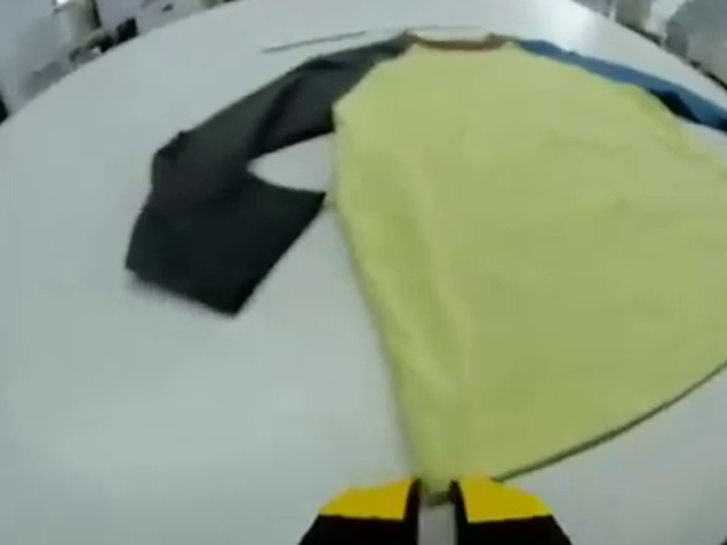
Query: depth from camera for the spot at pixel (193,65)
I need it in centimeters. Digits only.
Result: 42.8
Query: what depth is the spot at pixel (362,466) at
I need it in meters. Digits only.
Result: 0.125
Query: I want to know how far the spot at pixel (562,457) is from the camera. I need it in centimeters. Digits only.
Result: 11.7
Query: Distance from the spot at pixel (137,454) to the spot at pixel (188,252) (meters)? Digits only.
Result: 0.107
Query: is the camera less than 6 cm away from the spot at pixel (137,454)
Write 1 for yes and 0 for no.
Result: 0
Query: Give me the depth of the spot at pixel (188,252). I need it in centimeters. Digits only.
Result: 19.6
